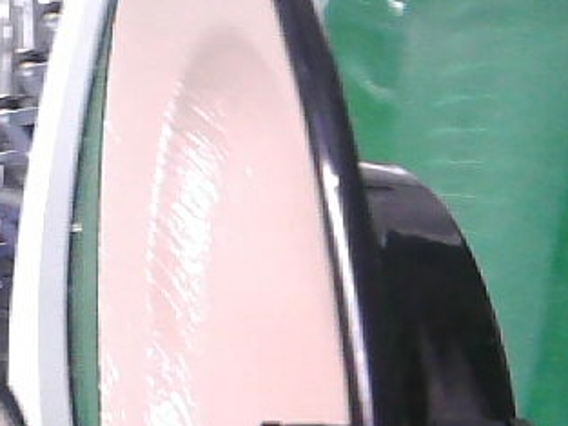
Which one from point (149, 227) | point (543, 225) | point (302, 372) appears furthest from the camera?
point (543, 225)

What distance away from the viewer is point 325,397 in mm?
174

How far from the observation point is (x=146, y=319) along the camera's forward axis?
262mm

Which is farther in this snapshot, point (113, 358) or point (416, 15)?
point (416, 15)

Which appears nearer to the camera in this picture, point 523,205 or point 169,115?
point 169,115

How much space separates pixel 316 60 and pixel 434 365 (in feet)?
0.153

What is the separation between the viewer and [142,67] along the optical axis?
235 millimetres

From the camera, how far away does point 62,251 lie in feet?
3.110

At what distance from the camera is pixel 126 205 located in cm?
26.2

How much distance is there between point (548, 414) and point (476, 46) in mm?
231

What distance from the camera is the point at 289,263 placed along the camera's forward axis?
0.638 feet

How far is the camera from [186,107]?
22.6cm

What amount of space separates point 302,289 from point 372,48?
0.458 meters

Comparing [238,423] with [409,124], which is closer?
[238,423]

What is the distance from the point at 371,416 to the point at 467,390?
0.107 feet

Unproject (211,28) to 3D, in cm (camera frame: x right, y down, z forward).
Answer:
(-1.5, -3.9, 19.3)

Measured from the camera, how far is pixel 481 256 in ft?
1.503

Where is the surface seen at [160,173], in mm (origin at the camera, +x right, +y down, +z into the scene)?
(-33, -10, 246)

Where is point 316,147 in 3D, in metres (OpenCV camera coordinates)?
(0.004, -0.008, 0.112)

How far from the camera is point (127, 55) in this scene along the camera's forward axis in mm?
239

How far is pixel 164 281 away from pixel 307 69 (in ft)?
0.484

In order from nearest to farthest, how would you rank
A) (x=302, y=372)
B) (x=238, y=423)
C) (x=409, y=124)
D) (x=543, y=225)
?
(x=302, y=372) < (x=238, y=423) < (x=543, y=225) < (x=409, y=124)

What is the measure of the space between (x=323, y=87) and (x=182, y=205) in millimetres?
132
